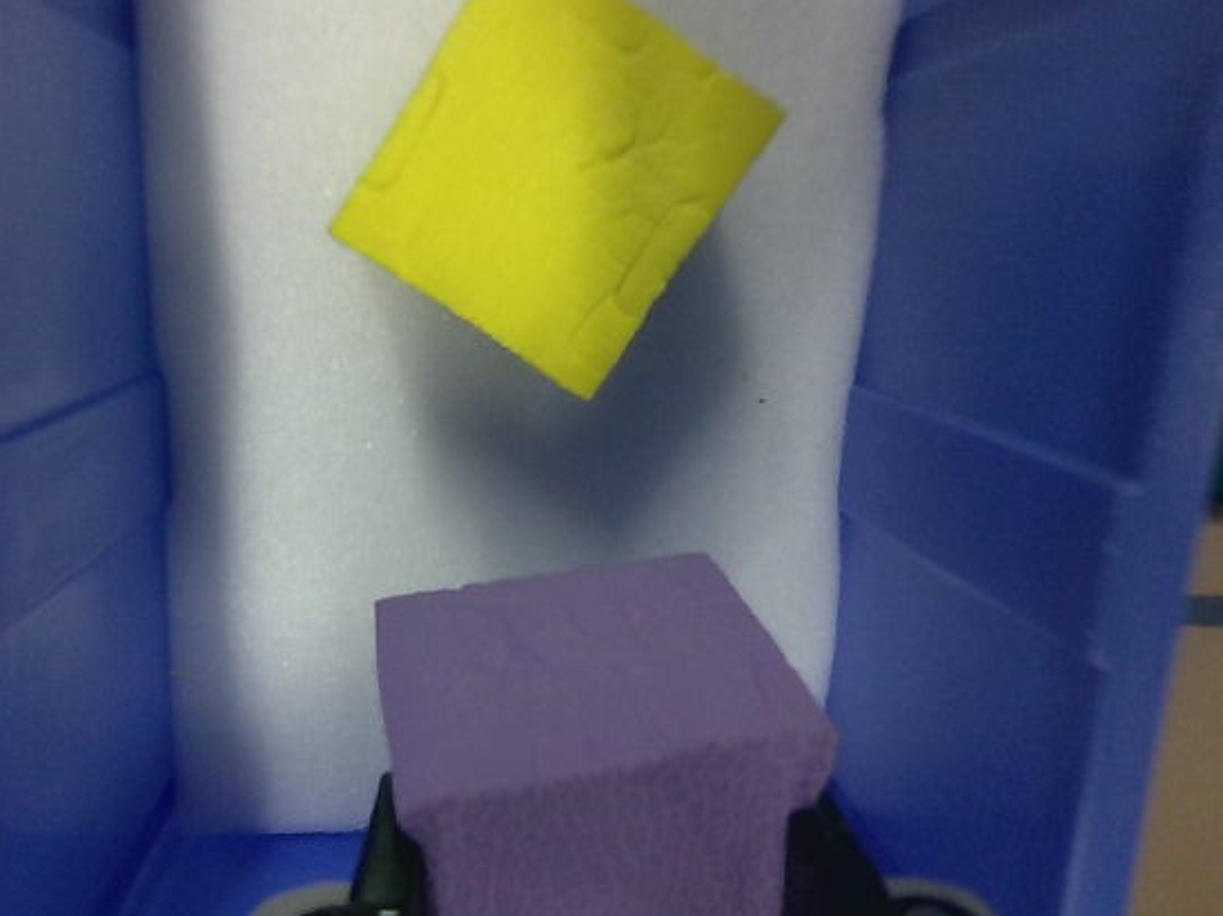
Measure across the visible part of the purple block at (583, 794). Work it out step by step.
Actual size ≈ 5.6 cm
Edge pixels: (401, 821), (829, 758)
Apparent size = √((829 - 401)² + (821 - 758)²) = 433 px
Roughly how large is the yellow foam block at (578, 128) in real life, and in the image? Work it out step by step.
Actual size ≈ 6.0 cm
Edge pixels: (452, 311), (654, 18)
Apparent size = √((654 - 452)² + (311 - 18)²) = 356 px
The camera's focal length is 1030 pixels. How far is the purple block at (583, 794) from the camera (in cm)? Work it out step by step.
Distance from the camera = focal length × actual size / apparent size = 1030 × 5.6 / 433 = 13.3 cm
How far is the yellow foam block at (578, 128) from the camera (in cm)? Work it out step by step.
Distance from the camera = focal length × actual size / apparent size = 1030 × 6.0 / 356 = 17.4 cm
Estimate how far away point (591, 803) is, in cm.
13.2
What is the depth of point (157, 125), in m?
0.23
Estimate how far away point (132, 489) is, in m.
0.23
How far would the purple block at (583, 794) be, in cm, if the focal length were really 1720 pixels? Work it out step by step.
Distance from the camera = focal length × actual size / apparent size = 1720 × 5.6 / 433 = 22.2 cm
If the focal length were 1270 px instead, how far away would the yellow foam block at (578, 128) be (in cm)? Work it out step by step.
Distance from the camera = focal length × actual size / apparent size = 1270 × 6.0 / 356 = 21.4 cm
